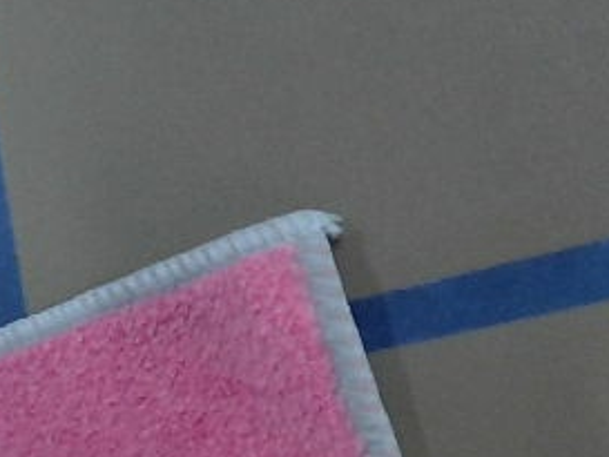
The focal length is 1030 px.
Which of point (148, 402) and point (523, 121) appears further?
point (148, 402)

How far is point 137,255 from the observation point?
0.683 feet

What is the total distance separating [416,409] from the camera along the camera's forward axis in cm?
18.1

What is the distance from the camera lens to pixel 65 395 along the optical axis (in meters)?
0.21

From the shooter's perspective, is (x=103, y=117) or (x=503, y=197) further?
(x=103, y=117)

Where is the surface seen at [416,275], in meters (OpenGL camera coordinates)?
(0.020, -0.008, -0.184)

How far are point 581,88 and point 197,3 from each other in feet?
0.26

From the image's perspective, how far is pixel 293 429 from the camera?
186 mm

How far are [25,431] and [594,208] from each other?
0.397 ft

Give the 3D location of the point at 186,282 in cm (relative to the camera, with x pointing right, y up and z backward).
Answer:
(-2.3, -1.0, -19.9)

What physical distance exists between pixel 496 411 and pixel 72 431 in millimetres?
86

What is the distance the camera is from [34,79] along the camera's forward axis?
0.732 ft

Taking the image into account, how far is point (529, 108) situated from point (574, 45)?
13 millimetres

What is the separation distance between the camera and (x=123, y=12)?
0.708 ft

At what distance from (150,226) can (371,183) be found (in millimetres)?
47

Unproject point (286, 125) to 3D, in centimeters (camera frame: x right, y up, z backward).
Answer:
(-0.3, 1.9, -19.8)

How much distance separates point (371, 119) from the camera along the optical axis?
191 mm

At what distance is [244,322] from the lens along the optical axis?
0.627ft

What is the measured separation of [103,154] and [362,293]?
64 millimetres

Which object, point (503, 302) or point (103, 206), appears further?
point (103, 206)

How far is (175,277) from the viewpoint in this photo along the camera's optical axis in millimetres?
200
